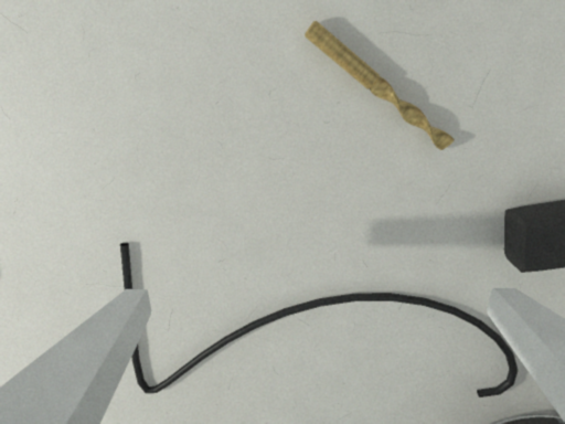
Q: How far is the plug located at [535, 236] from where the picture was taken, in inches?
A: 5.0 inches
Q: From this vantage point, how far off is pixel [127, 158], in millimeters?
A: 141 millimeters
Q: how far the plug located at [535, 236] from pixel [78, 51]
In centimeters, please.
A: 16.8 centimeters
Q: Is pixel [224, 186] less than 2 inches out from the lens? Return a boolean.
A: false
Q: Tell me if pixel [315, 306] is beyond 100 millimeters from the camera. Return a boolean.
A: true
